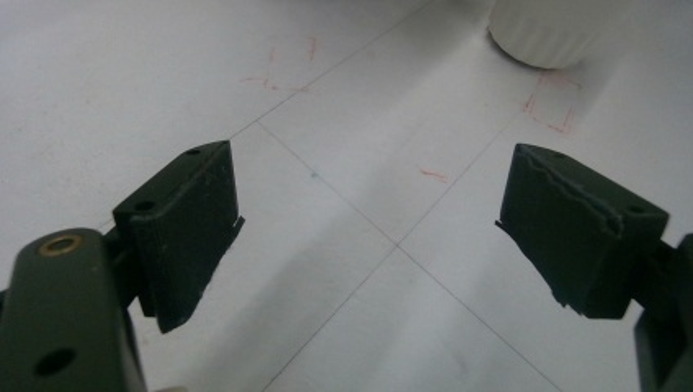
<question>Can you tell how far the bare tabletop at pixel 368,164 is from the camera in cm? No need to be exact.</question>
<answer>Estimated at 17 cm.</answer>
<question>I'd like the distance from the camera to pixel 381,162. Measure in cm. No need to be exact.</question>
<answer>Its depth is about 17 cm.</answer>
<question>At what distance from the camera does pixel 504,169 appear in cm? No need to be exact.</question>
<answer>It's 17 cm away.</answer>
